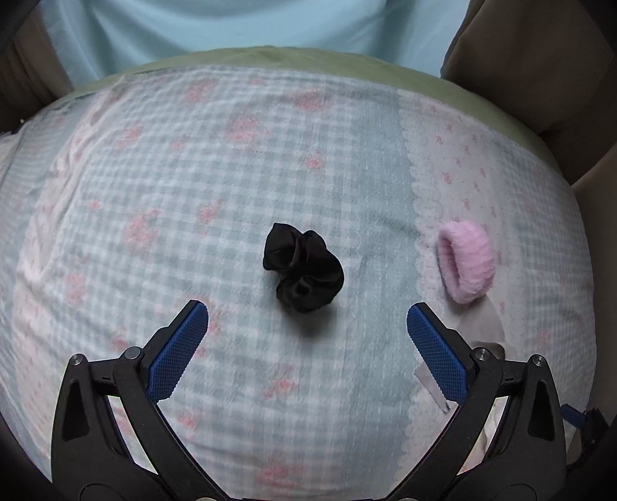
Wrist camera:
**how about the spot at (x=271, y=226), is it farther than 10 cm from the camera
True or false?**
true

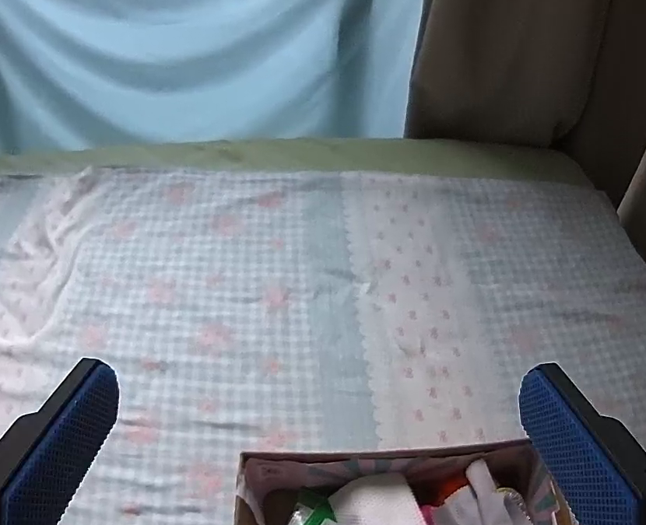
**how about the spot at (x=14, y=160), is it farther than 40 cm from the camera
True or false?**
true

